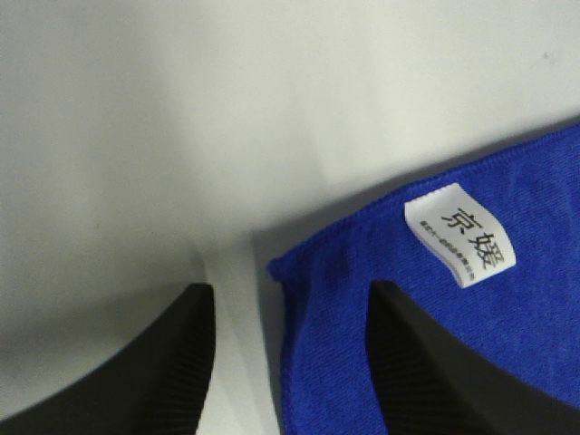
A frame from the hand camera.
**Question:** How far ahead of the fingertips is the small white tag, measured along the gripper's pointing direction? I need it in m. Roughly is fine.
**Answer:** approx. 0.04 meters

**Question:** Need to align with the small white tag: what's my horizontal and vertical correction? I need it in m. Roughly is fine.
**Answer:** 0.06 meters right and 0.01 meters up

